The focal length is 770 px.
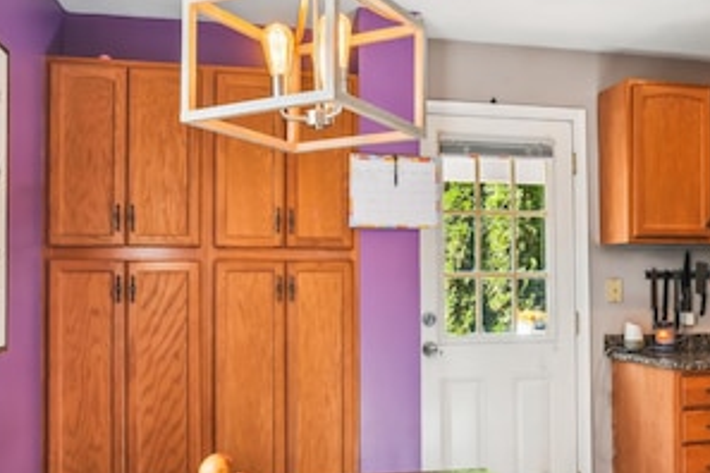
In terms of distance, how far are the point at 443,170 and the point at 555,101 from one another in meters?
0.70

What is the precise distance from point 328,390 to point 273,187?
35.5 inches

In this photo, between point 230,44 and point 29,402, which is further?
point 230,44

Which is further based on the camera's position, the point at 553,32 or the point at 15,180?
the point at 553,32

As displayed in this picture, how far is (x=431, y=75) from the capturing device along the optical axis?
150 inches

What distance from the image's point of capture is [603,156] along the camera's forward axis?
3840 mm

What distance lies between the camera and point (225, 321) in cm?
332

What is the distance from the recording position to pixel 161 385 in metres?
3.25

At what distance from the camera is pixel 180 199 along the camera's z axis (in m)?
3.35

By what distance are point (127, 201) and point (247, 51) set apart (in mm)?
921

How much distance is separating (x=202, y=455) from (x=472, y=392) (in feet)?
4.17

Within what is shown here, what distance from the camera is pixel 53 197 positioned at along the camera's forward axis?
3.29m

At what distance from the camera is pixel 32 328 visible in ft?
10.2

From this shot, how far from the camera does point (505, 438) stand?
3612 mm

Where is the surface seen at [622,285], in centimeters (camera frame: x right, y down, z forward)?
(139, 25, 384)

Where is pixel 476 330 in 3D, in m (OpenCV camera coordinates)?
(0.60, 0.46, 3.67)

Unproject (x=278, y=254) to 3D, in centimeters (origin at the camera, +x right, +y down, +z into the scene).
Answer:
(-31, 9, 337)

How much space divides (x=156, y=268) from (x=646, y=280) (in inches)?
94.5

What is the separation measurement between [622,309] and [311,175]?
5.71ft

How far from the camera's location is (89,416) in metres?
3.22

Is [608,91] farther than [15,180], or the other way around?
[608,91]
